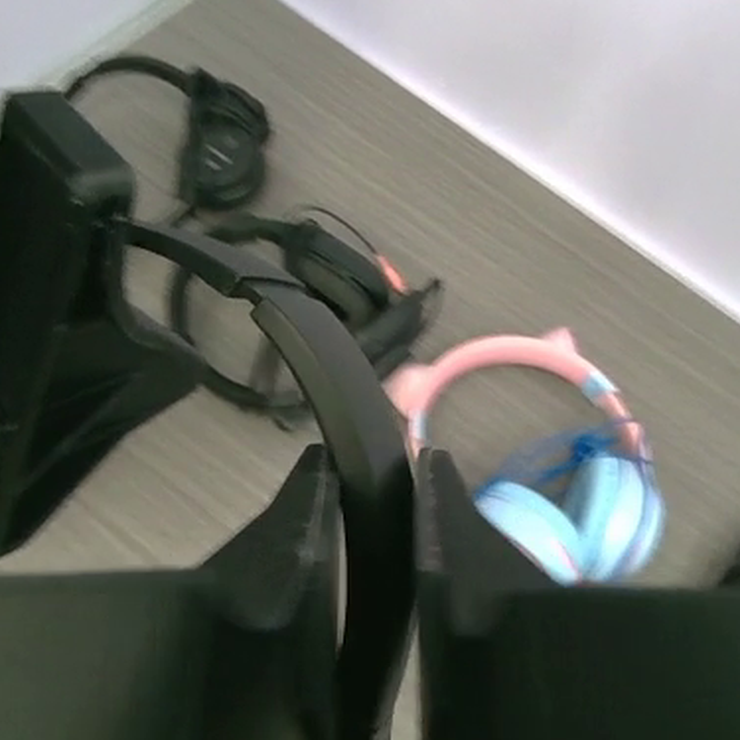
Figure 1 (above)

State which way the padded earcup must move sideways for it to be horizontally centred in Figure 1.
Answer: left
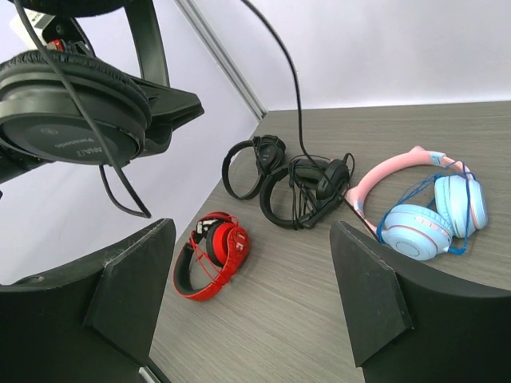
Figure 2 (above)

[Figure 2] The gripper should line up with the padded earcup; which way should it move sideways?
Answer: left
